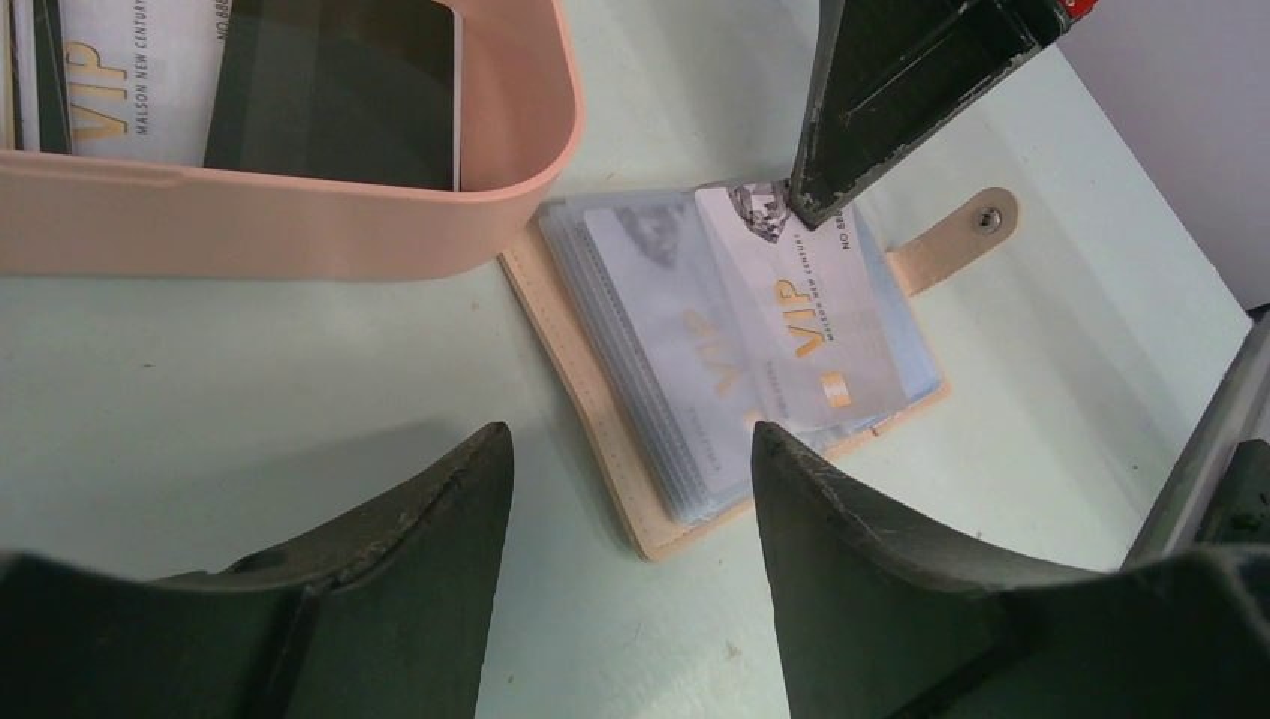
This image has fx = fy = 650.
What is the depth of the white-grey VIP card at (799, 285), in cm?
22.1
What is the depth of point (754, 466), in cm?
14.4
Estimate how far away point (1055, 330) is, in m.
0.316
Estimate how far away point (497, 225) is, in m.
0.150
